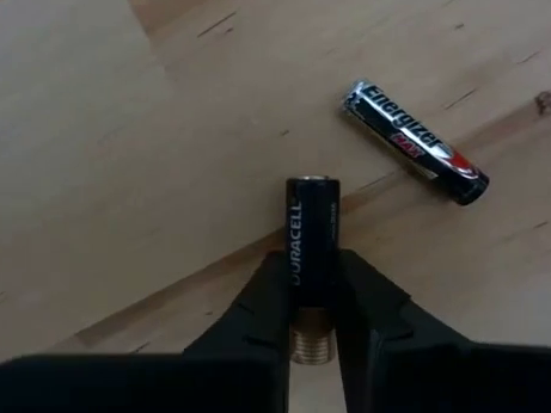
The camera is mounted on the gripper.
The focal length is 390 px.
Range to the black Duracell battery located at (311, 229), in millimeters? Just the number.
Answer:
96
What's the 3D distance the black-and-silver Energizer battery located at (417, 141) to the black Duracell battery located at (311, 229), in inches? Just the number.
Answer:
1.4
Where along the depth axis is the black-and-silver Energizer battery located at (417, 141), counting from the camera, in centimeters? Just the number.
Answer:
9.7
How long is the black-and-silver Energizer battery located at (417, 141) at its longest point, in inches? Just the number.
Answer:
1.7
